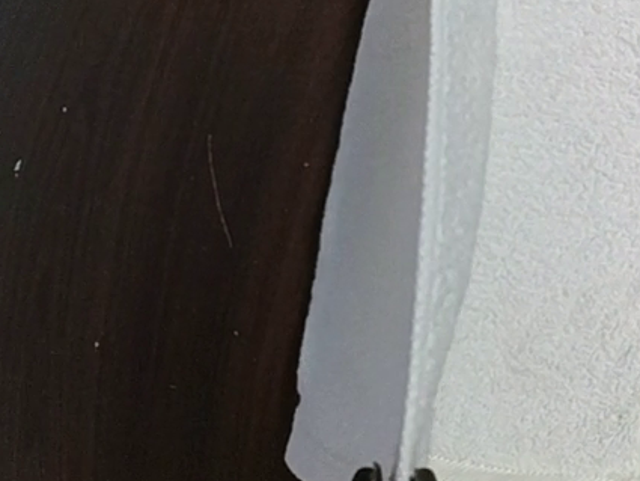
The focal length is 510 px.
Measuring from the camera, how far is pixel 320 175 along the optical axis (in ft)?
0.67

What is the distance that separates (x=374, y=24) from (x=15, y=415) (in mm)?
307

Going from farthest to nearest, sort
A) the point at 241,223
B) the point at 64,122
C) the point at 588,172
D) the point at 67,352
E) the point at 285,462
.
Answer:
the point at 64,122, the point at 67,352, the point at 241,223, the point at 285,462, the point at 588,172

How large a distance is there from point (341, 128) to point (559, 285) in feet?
0.34

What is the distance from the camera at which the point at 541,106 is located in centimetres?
17.1

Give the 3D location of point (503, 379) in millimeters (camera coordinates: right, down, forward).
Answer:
(64, 50, 167)

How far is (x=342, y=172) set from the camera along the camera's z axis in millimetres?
200

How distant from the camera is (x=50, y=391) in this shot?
26.1cm

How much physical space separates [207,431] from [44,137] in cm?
20.8

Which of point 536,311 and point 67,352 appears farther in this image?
point 67,352

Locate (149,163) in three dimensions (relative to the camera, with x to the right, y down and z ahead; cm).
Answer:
(-8.7, -3.8, 24.6)

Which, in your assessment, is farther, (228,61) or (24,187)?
(24,187)

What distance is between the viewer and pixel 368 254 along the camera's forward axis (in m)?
0.18

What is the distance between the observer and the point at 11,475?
276mm

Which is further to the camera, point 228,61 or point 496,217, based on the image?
point 228,61

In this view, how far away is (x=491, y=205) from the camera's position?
0.17 m

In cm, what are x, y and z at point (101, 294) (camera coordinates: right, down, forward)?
(-11.5, 2.8, 24.9)

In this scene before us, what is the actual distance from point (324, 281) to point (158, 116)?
126 mm

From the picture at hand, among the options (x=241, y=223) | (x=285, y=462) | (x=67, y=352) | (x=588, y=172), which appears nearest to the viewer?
(x=588, y=172)

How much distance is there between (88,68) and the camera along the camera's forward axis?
28.1 centimetres

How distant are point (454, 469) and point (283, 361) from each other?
79mm

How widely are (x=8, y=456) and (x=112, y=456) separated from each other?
113 mm

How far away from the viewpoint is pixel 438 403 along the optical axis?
17.3cm
